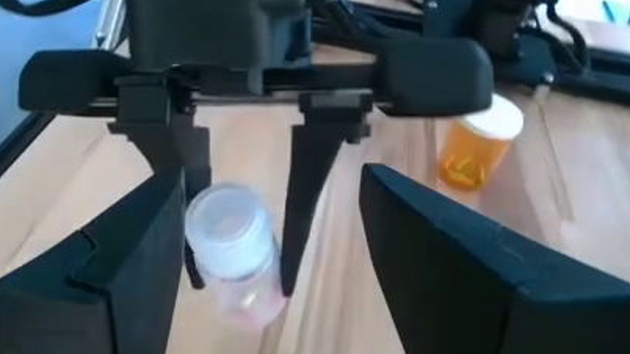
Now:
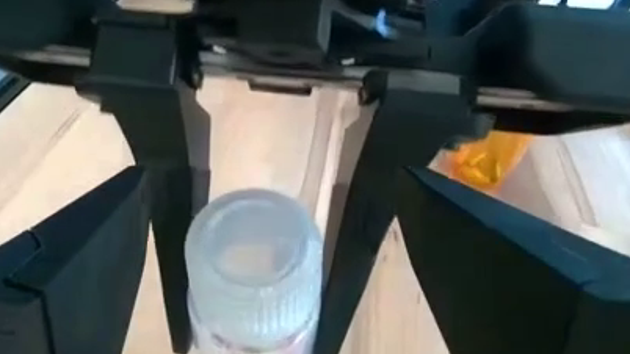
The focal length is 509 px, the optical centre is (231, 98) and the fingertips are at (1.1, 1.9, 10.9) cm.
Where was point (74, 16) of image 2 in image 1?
[102, 77]
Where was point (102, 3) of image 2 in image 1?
[119, 71]
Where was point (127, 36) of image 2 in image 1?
[137, 91]
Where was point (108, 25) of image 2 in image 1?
[124, 86]
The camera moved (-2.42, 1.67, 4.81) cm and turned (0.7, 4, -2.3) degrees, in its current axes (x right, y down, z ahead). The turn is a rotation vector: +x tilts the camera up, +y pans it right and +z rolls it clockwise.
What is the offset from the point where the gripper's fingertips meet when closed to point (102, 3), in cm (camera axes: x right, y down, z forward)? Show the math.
In image 1: (119, 71)
Lens distortion: small
Corrected for the turn = (119, 71) rotated by (-0.7, -4, 2.3) degrees = (82, 72)
Parallax in y = 72 - 3 = 69 px
Pixels from centre = 72 - 98 = -26 px
Depth = (focal length * move down - pixels from centre * move ahead) / parallax = (509 * 1.67 - (-26) * 4.81) / 69 = (850.03 - (-125.06)) / 69 = 975.09 / 69 = 14.1 cm
Right of the camera = (x - centre x) * depth / focal length = (102 - 231) * 14.1 / 509 = -3.6 cm
Down from the camera = (y - centre y) * depth / focal length = (3 - 98) * 14.1 / 509 = -2.6 cm
Offset = (right, down, depth) - fingertips = (-3.6, -2.6, 14.1) - (1.1, 1.9, 10.9) = (-4.7, -4.5, 3.2) cm
Between the fingers? no
